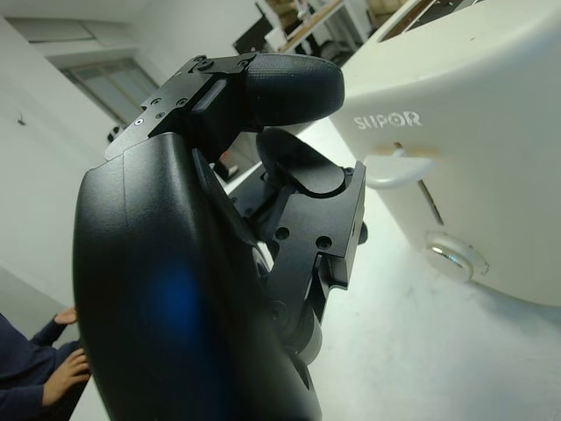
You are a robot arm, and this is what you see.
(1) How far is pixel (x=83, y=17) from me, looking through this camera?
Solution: Around 3.1 m.
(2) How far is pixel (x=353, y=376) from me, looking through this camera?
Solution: Around 0.2 m.
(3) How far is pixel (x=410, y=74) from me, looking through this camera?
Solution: Around 0.1 m.
